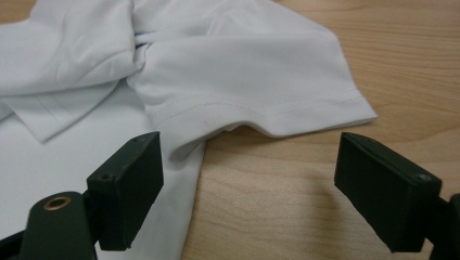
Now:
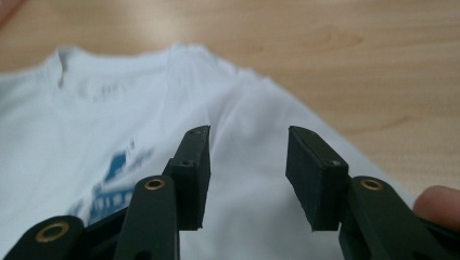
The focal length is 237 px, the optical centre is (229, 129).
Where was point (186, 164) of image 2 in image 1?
on the gripper
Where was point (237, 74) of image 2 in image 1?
out of view
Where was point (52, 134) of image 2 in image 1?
out of view
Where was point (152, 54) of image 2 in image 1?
out of view
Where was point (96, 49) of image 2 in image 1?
out of view
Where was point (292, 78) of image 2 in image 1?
out of view
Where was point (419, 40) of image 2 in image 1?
out of view
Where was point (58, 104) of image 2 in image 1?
out of view
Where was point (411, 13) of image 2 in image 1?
out of view
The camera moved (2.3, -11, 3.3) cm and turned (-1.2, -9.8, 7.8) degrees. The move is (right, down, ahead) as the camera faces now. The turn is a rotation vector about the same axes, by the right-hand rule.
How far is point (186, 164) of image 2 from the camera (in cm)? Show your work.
In image 1: it moves with the camera, so can't triangulate
Depth: about 7.5 cm
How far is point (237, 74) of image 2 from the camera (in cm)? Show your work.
In image 1: out of view, so can't triangulate
Depth: about 17.7 cm
